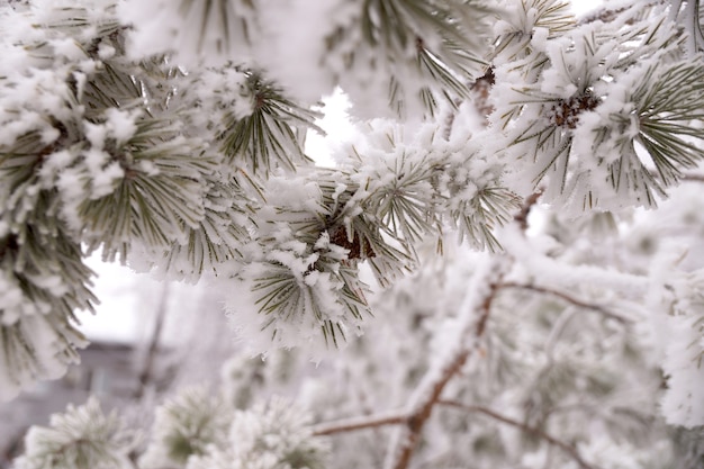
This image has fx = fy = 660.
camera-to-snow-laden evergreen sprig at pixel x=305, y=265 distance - 36.7 cm.
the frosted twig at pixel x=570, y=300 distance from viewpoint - 79.4 cm.
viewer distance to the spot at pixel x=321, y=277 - 37.0 cm.
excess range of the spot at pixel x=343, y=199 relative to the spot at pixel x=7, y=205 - 8.1 cm.
